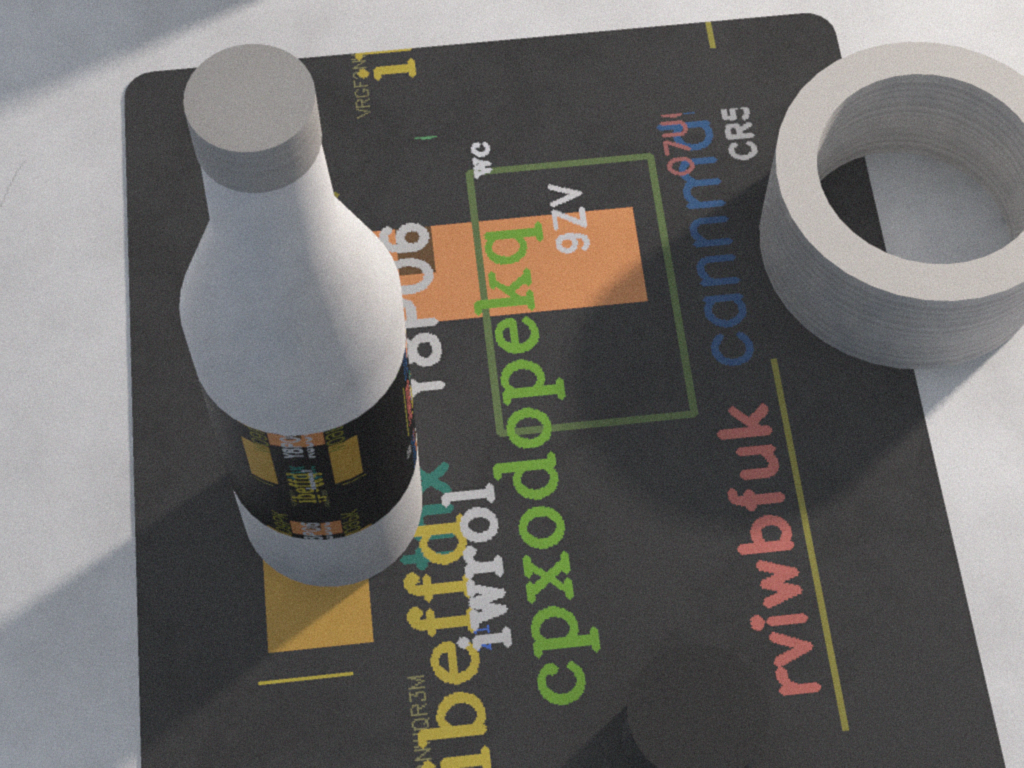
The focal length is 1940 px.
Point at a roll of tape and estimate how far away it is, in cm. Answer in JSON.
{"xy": [861, 279], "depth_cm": 63.2}
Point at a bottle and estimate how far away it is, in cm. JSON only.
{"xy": [296, 331], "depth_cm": 49.7}
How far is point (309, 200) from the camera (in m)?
0.46
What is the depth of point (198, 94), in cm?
44.3
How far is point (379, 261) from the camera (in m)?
0.52
